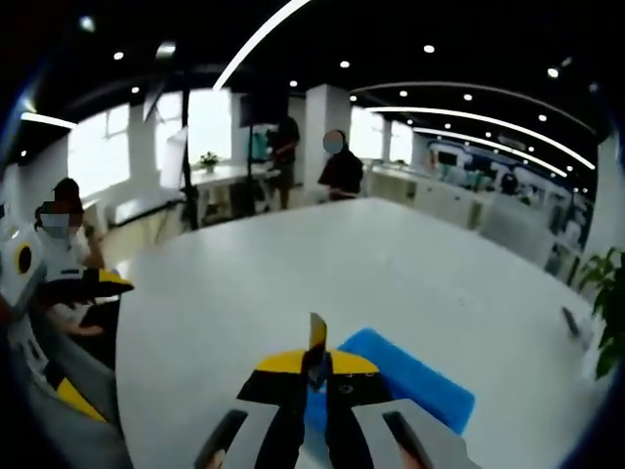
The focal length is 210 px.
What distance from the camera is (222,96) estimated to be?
116.62 inches

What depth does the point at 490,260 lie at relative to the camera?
509 mm

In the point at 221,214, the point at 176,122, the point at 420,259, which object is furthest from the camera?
the point at 176,122

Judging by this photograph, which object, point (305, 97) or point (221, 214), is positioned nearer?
point (221, 214)

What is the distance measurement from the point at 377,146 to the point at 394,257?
5.23 meters

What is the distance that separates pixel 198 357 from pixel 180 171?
0.57m

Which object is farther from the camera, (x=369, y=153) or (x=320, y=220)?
(x=369, y=153)

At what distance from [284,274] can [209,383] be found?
0.27m

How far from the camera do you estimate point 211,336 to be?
0.27m

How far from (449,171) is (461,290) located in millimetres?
4910

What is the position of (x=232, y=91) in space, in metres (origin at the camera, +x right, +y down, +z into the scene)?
(-1.667, -3.176, 3.046)

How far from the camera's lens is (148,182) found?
2803mm

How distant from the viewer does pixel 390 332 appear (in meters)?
0.29

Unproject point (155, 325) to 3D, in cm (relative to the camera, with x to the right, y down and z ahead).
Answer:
(-27.3, 13.2, 25.9)

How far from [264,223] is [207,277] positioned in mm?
333

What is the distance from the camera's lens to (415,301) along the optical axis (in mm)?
359

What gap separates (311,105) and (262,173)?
2464 mm

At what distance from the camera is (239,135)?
3544mm

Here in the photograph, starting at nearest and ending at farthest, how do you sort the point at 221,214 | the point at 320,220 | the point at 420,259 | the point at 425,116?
the point at 420,259, the point at 320,220, the point at 221,214, the point at 425,116

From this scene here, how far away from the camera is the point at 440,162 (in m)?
4.03

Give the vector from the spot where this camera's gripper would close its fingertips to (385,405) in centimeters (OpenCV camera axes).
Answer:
(1.9, -0.9, -7.4)

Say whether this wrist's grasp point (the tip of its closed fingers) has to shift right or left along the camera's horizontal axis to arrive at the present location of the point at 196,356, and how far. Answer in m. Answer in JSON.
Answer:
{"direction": "left", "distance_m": 0.172}

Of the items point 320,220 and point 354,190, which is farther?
point 354,190

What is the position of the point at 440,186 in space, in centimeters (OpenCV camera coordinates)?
(153.2, -76.3, 211.9)

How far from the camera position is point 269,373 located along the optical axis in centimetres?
7.3

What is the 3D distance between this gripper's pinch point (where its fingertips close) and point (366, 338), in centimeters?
12.7

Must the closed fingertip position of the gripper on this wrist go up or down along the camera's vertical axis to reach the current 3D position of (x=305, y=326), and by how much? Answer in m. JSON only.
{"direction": "down", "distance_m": 0.059}
